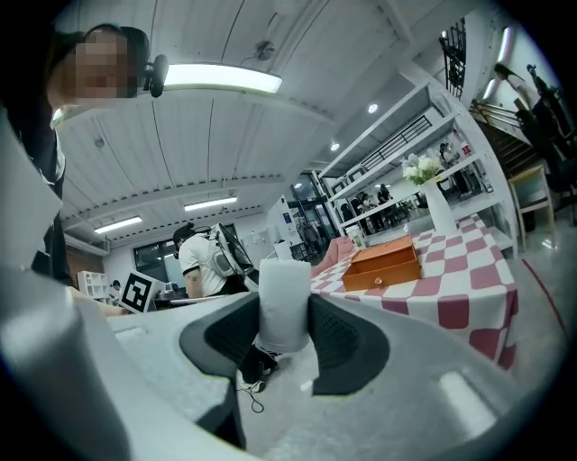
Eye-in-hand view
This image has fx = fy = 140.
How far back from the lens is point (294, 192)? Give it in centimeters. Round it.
644 cm

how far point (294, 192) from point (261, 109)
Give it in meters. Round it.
4.91 m

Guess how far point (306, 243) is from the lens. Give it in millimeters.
5467 mm

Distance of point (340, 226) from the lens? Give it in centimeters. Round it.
195 cm

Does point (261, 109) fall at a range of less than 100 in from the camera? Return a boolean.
true

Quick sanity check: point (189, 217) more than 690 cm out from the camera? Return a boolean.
false

